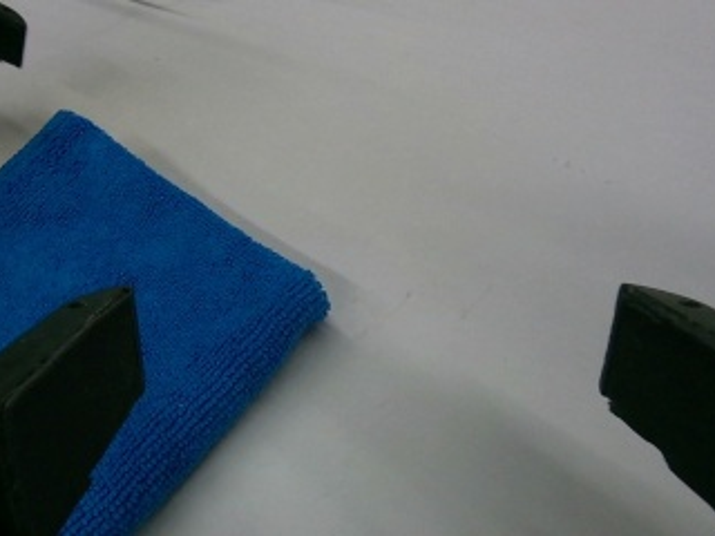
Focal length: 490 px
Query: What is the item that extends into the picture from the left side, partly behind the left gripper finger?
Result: It is a folded cloth with a textured, towel-like surface.
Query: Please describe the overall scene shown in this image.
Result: A folded blue cloth with a textured surface lies on a plain, pale surface. Dark gripper fingers are visible at the left and right edges of the view. Part of another dark object appears at the upper left edge.
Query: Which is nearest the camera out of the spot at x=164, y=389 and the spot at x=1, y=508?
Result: spot at x=1, y=508
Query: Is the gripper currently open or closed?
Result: The gripper is open.
